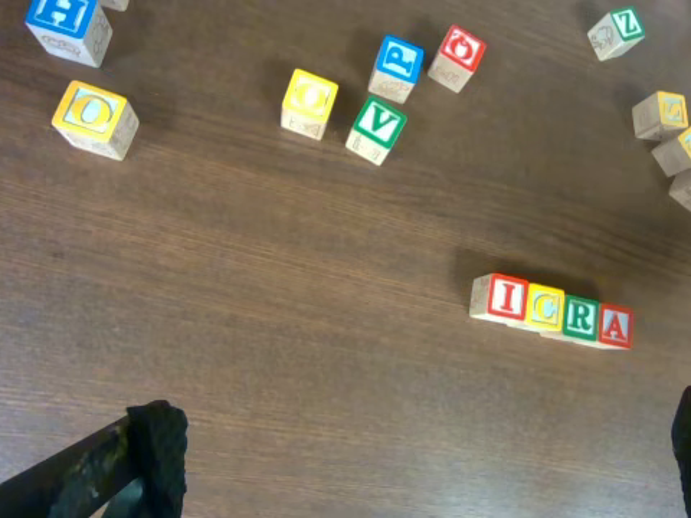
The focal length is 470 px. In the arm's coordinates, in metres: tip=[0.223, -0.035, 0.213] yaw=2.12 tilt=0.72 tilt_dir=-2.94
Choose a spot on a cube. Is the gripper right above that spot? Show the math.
Cube: pixel (95, 121)
Where the gripper would land: (311, 379)
Offset right in the image ≈ -0.134 m
Offset up in the image ≈ 0.144 m
Image right, in the arm's axes = (cos(yaw), sin(yaw)) = (cos(2.12), sin(2.12)) = (-0.522, 0.853)
Image up, in the arm's axes = (-sin(yaw), cos(yaw)) = (-0.853, -0.522)
Move = offset right × image right + offset up × image up = -0.134 × (-0.522, 0.853) + 0.144 × (-0.853, -0.522) = (-0.053, -0.189) m
New position = tip + move = (0.223, -0.035) + (-0.053, -0.189) = (0.170, -0.224) m
Distance to move = √((-0.053)² + (-0.189)²) = 0.196 m
Lined up (within 0.02 m)? 0.196 ≥ 0.02, so no
